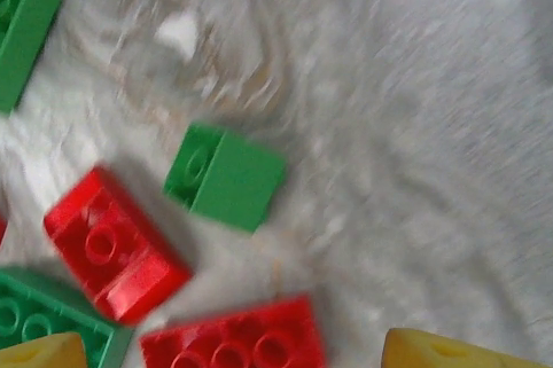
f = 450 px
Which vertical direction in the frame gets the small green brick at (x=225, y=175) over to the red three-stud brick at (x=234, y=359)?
down
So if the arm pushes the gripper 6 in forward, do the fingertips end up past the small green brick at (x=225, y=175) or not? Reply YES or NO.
YES
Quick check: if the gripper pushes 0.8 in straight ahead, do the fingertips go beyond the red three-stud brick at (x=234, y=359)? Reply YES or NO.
NO
